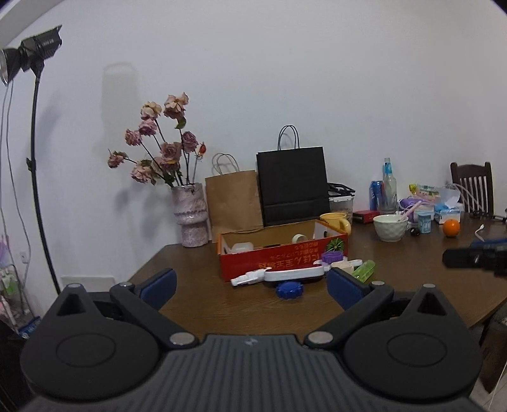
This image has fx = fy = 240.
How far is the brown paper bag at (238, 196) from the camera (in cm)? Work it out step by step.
Physical span ≈ 21.0 cm
Edge pixels: (207, 201), (258, 194)
Span in pixels = √((258 − 207)² + (201 − 194)²) = 51 px
Distance from the camera = focal length × physical span / span in pixels = 240 × 21.0 / 51 = 98.8 cm
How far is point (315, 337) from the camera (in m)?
0.060
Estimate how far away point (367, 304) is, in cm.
7.7
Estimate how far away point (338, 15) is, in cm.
85.7
